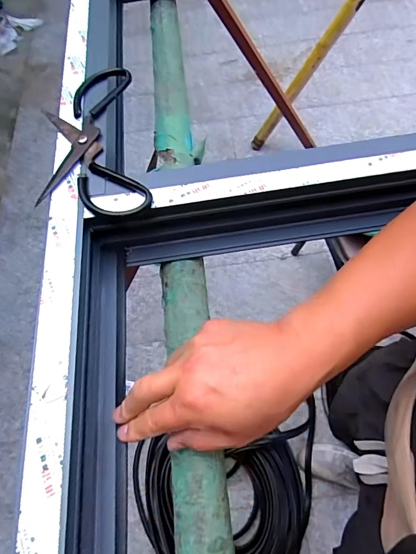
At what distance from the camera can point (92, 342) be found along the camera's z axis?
16.01 inches

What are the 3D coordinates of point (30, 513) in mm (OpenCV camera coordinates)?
(-128, 171, 299)

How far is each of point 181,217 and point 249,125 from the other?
1.90m

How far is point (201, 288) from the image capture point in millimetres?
462

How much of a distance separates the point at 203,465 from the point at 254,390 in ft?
0.35

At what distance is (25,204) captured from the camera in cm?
204.4

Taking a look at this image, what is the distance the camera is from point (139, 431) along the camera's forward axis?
1.182 feet

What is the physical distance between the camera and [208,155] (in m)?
2.00

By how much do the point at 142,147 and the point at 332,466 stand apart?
5.592 feet

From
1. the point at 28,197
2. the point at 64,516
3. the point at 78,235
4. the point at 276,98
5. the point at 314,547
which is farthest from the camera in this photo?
the point at 28,197

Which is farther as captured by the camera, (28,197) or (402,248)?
(28,197)

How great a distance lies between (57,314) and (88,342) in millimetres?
47

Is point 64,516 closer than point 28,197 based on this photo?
Yes

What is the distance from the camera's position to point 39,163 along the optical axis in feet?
7.06

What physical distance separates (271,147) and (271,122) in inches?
6.51

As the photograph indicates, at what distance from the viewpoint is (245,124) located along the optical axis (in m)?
2.16

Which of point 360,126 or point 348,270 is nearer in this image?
point 348,270

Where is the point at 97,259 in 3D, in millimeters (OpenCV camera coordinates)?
(-123, -20, 448)

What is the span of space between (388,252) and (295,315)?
10.2 centimetres

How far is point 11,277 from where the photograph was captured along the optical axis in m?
1.84

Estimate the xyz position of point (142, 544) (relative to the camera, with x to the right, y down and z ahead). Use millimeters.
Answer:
(-208, 849, 1303)

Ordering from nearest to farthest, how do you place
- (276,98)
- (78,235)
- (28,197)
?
(78,235) → (276,98) → (28,197)

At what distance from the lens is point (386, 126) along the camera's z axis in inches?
82.26
